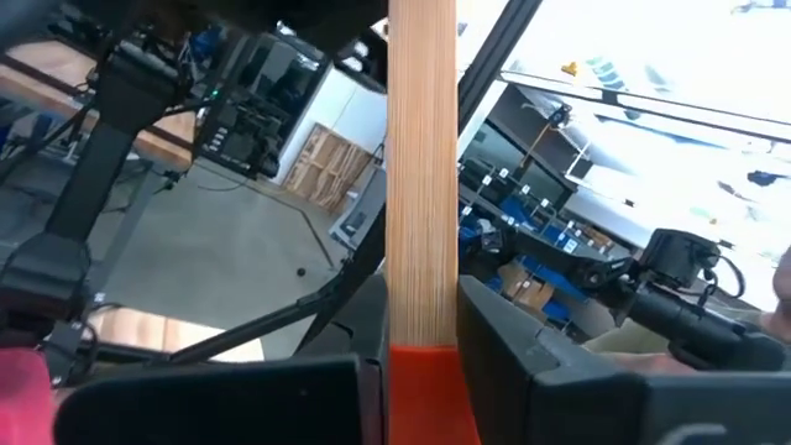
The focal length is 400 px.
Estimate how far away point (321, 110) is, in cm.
470.3
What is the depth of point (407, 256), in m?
0.10
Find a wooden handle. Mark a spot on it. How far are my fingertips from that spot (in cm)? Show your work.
Where the fingertips would meet: pixel (435, 296), depth ≈ 11.0 cm
Wooden handle: pixel (422, 265), depth ≈ 9.6 cm
Forward = object depth - fingertip depth = 9.6 - 11.0 = -1.4 cm
Right of the fingertips ≈ -0.4 cm
Down from the fingertips ≈ -1.0 cm
Total distance = √(forward² + right² + down²) = √((-1.4)² + (-0.4)² + (-1.0)²) = 1.8 cm
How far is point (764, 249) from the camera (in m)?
3.80
